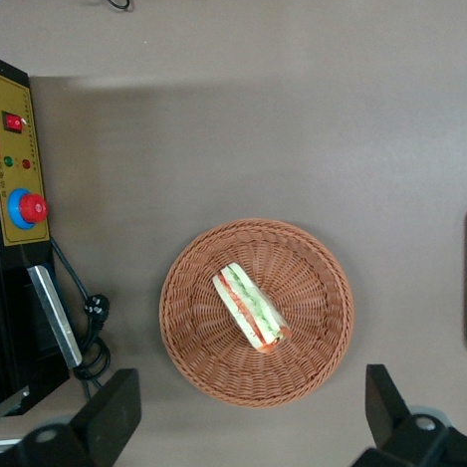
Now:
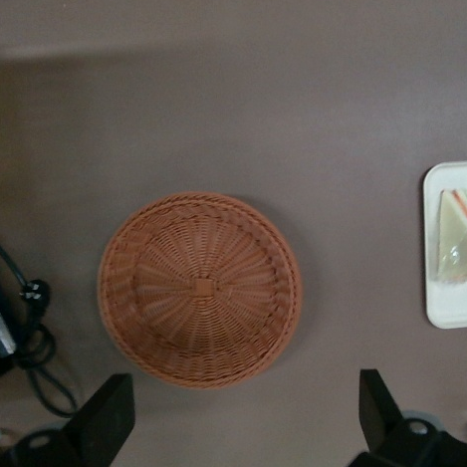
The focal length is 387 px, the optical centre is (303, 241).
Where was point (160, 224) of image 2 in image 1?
[221, 247]
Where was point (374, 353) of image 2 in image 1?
[417, 380]
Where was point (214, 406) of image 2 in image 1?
[258, 425]
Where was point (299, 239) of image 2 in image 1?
[349, 266]
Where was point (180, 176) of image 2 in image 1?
[241, 202]
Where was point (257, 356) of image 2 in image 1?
[306, 378]
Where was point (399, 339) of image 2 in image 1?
[441, 366]
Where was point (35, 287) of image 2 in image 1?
[97, 301]
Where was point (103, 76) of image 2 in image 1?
[175, 106]
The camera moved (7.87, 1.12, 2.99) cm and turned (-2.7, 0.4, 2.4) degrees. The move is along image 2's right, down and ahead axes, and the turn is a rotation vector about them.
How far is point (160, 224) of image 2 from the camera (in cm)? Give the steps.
In image 1: (221, 247)
Lens distortion: small
Without the rotation = (221, 247) rotated by (2.7, -0.4, -2.4) degrees = (218, 232)
Shift in x = 218 - 160 = 58 px
Pixels from centre = 218 - 303 = -85 px
Depth = (focal length · move right - pixels from centre · move ahead) / shift = (387 · 7.87 - (-85) · 2.99) / 58 = (3045.69 - (-254.15)) / 58 = 3299.84 / 58 = 56.9 cm
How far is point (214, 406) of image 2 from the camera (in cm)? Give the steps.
In image 1: (258, 425)
Lens distortion: small
Without the rotation = (258, 425) rotated by (2.7, -0.4, -2.4) degrees = (263, 405)
Shift in x = 263 - 214 = 49 px
Pixels from centre = 263 - 303 = -40 px
Depth = (focal length · move right - pixels from centre · move ahead) / shift = (387 · 7.87 - (-40) · 2.99) / 49 = (3045.69 - (-119.6)) / 49 = 3165.29 / 49 = 64.6 cm
